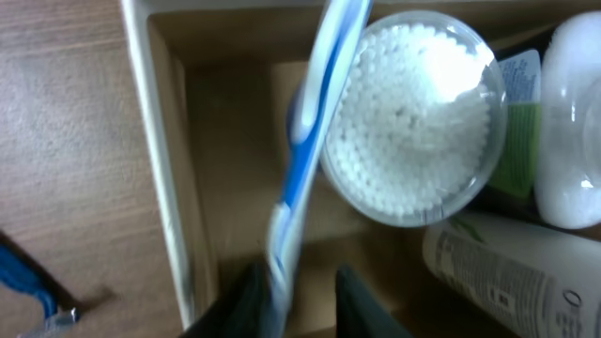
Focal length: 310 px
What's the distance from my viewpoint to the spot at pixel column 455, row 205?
12.6 cm
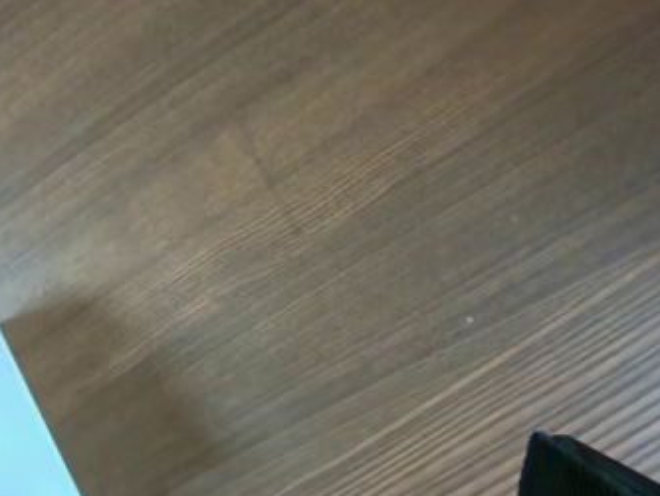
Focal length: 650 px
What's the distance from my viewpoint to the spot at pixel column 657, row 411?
39.8 cm
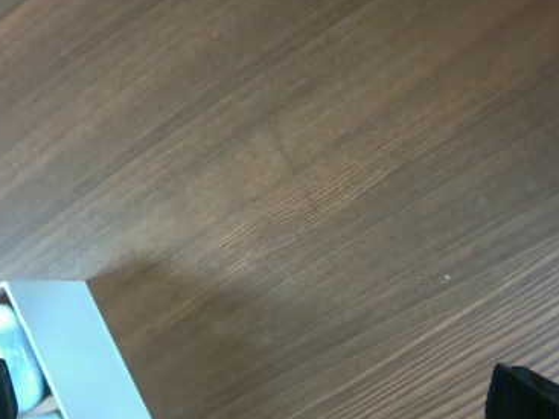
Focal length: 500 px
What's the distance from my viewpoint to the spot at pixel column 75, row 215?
47.3 cm
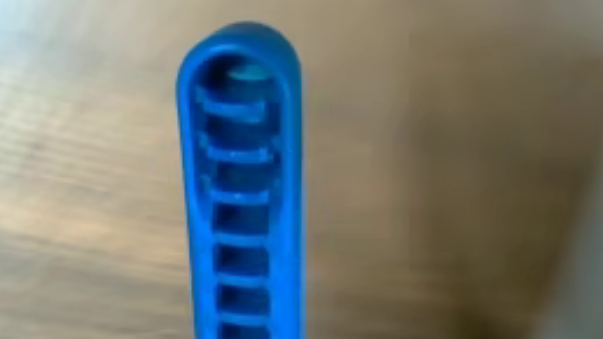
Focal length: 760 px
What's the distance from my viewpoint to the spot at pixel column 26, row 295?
20.0 cm
